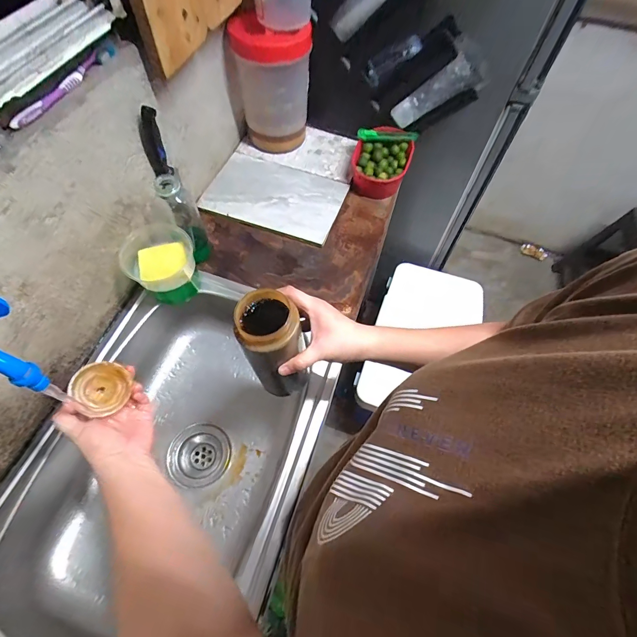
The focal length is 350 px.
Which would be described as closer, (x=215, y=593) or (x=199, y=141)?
(x=215, y=593)

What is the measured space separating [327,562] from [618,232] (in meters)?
1.981

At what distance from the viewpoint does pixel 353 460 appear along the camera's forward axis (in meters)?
0.296

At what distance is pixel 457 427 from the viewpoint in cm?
23.8

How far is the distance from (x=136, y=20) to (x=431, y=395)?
614mm

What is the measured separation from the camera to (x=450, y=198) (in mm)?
1176

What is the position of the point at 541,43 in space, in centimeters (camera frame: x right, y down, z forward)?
(49.2, -60.6, 76.1)

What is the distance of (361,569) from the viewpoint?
20.1cm

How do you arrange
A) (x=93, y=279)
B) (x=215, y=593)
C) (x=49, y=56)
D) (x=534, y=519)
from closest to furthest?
1. (x=534, y=519)
2. (x=215, y=593)
3. (x=49, y=56)
4. (x=93, y=279)

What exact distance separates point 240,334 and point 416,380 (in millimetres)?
188

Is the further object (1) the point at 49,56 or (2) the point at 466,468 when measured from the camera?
(1) the point at 49,56

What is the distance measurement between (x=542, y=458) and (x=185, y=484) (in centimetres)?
61.8

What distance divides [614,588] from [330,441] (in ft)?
4.634

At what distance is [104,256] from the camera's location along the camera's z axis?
1.821 ft

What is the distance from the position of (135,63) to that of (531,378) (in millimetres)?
660

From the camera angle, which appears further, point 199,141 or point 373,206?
point 373,206

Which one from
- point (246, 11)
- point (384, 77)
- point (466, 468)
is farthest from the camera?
point (384, 77)

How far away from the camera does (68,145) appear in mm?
450

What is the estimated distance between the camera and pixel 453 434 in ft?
0.778

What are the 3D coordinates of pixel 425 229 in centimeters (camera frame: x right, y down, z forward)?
(40.5, -33.8, 130.4)

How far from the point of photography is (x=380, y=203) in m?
0.799

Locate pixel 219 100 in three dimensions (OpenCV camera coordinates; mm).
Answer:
(-210, -464, 736)

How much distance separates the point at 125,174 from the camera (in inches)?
21.71
